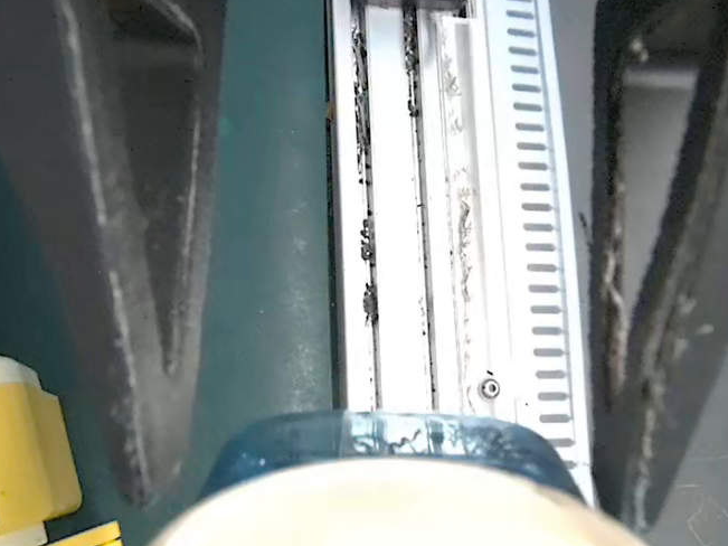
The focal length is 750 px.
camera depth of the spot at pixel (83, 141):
7 centimeters
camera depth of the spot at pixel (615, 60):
10 centimeters
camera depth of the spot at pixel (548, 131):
43 centimeters
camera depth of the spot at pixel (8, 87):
7 centimeters
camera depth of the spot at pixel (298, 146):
41 centimeters
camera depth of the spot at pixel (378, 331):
39 centimeters
